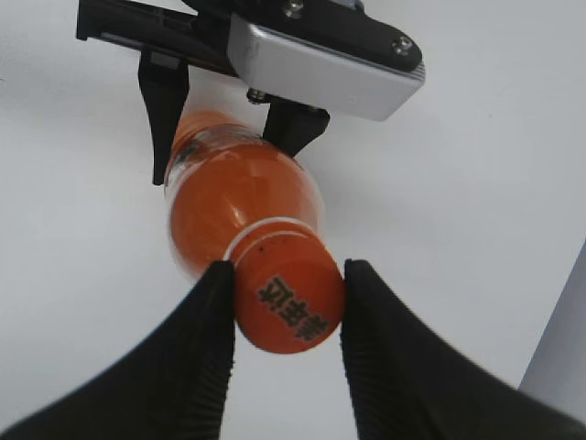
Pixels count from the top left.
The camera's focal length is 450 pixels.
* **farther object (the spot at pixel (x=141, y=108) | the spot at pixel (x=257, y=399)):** the spot at pixel (x=257, y=399)
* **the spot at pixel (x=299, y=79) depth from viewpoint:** 15.5 cm
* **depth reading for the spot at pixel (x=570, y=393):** 49.6 cm
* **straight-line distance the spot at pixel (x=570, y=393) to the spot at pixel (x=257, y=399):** 35.5 cm
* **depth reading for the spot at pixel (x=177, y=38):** 21.5 cm
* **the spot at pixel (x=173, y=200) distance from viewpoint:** 15.5 cm
